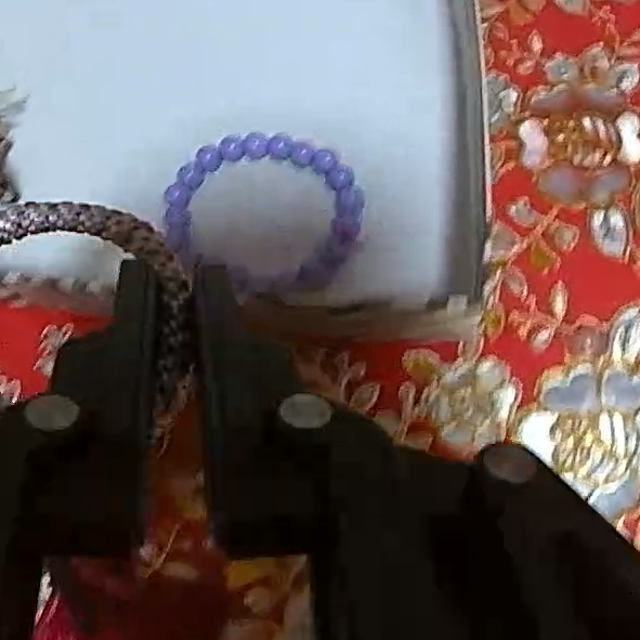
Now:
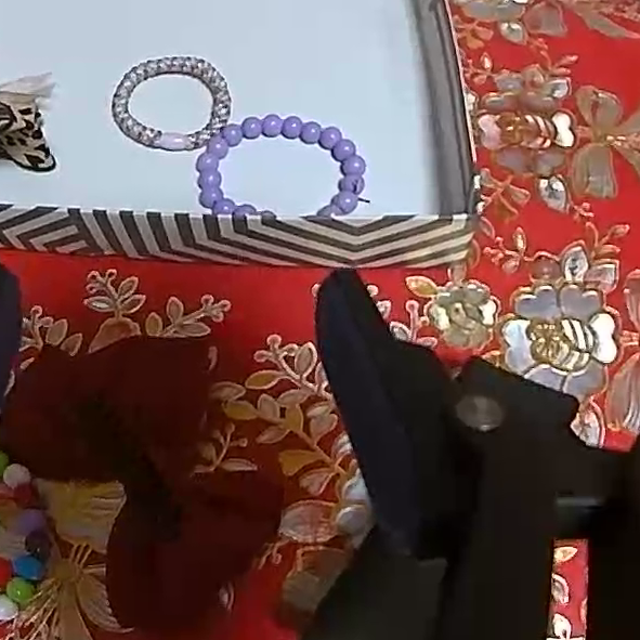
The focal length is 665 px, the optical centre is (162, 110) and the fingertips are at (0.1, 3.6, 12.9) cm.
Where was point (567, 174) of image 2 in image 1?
[631, 203]
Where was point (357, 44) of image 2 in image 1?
[375, 23]
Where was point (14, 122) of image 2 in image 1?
out of view
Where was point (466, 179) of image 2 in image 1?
[480, 236]
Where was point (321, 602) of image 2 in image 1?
out of view
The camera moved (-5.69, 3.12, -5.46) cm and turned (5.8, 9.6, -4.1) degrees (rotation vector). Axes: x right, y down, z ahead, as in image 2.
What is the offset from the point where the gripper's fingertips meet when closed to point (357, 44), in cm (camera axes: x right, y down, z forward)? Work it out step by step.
In image 1: (375, 23)
Lens distortion: small
Corrected for the turn = (375, 23) rotated by (-5.8, -9.6, 4.1) degrees = (259, 104)
Shift in x = 259 - 357 = -98 px
Pixels from centre = 259 - 162 = 97 px
Depth = (focal length * move right - pixels from centre * move ahead) / shift = (665 * (-5.69) - 97 * (-5.46)) / (-98) = (-3783.85 - (-529.62)) / (-98) = -3254.23 / (-98) = 33.2 cm
Right of the camera ≈ 10.1 cm
Down from the camera ≈ -3.4 cm
Offset = (right, down, depth) - fingertips = (10.1, -3.4, 33.2) - (0.1, 3.6, 12.9) = (10.0, -7.0, 20.3) cm
Is that point where the fingertips would close? no
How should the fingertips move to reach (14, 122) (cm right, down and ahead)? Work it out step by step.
In image 1: out of view, so can't triangulate
Depth by eye ≈ 29.6 cm
Right of the camera = (x - centre x) * depth / focal length = (14 - 162) * 29.6 / 665 = -6.6 cm
Down from the camera = (y - centre y) * depth / focal length = (122 - 110) * 29.6 / 665 = 0.5 cm
Offset = (right, down, depth) - fingertips = (-6.6, 0.5, 29.6) - (0.1, 3.6, 12.9) = (-6.7, -3.1, 16.7) cm
Is that point where the fingertips would close? no
